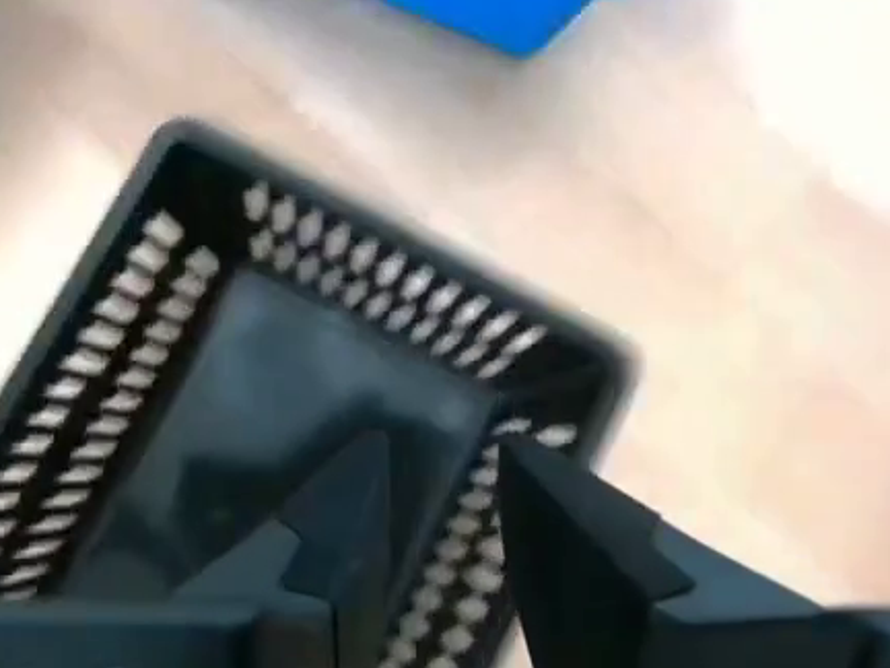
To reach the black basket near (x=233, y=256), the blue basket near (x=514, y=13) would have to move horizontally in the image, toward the left.
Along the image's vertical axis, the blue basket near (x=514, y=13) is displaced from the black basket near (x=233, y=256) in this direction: up.
